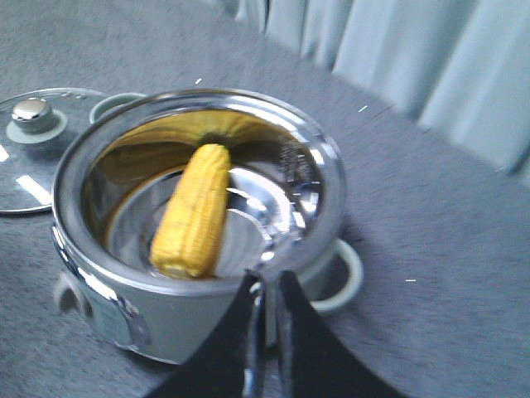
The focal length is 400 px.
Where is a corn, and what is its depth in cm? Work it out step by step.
Pixel: (188, 236)
Edge pixels: (168, 203), (224, 218)
Size in the image = sqrt((224 - 168)^2 + (218 - 203)^2) = 58 px
Physical size: about 5.2 cm
Depth = focal length * physical size / size in the image = 400 * 5.2 / 58 = 35.9 cm
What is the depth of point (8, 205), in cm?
46.7
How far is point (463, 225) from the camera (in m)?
0.493
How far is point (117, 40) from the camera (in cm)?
73.4
